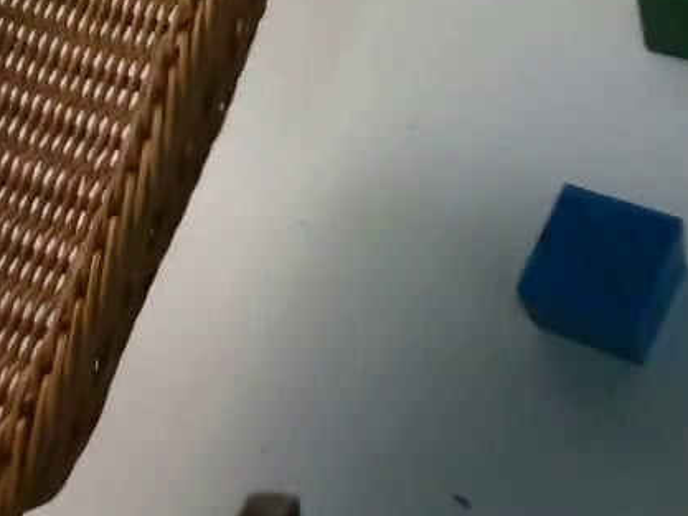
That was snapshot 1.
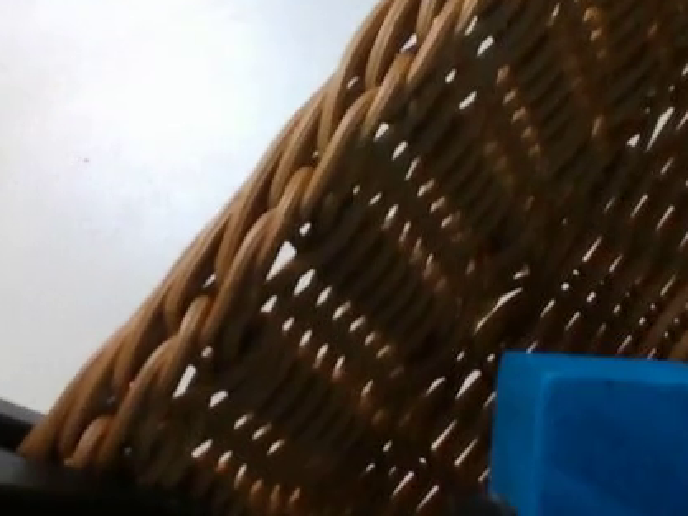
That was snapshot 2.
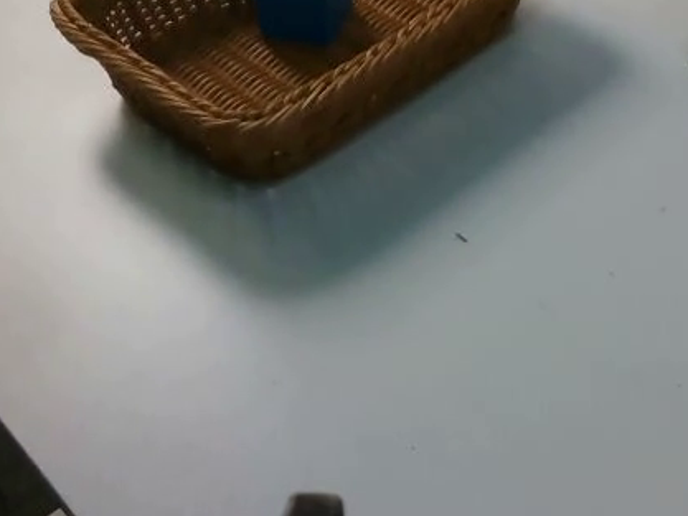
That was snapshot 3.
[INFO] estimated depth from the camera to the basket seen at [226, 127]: 20.8 inches.
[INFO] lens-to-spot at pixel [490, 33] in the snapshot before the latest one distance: 6.7 inches.
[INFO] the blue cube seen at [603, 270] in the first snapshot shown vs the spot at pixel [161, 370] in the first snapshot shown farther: The spot at pixel [161, 370] in the first snapshot shown.
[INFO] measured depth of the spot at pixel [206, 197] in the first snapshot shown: 21.2 inches.
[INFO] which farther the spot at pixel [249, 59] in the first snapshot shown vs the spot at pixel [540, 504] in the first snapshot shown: The spot at pixel [249, 59] in the first snapshot shown.
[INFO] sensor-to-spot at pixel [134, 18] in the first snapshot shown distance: 13.7 inches.
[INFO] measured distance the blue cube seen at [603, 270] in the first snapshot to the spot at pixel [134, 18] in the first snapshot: 7.9 inches.
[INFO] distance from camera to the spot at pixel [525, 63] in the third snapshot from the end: 19.9 inches.
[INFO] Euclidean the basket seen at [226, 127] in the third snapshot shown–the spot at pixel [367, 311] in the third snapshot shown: 4.8 inches.
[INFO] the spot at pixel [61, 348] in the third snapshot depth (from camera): 20.0 inches.
